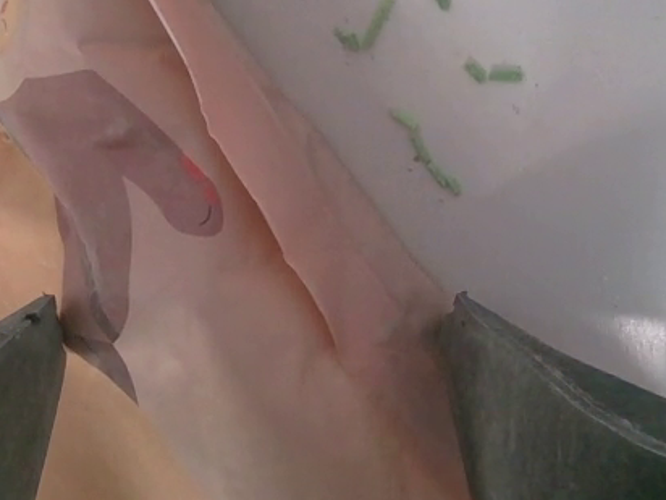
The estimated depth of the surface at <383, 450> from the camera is 15.8 cm.
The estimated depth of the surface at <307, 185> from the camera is 15.2 cm.
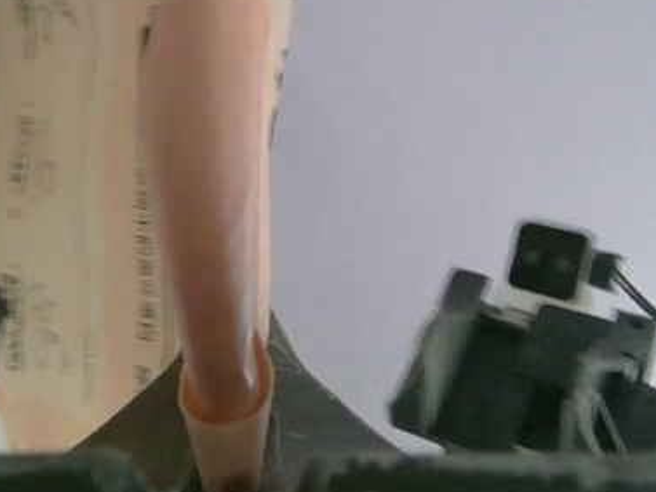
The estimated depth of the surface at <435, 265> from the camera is 76.6 cm.
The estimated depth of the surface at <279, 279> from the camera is 75.4 cm.
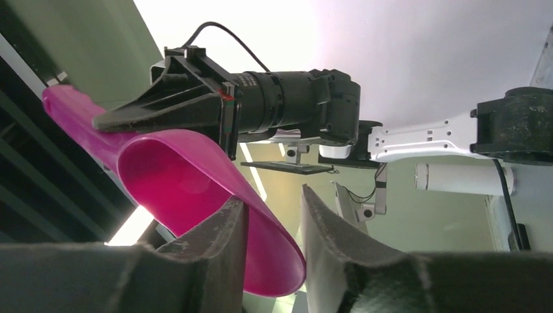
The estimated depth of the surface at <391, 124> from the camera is 74.7 cm.
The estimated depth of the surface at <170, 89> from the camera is 22.1 cm.
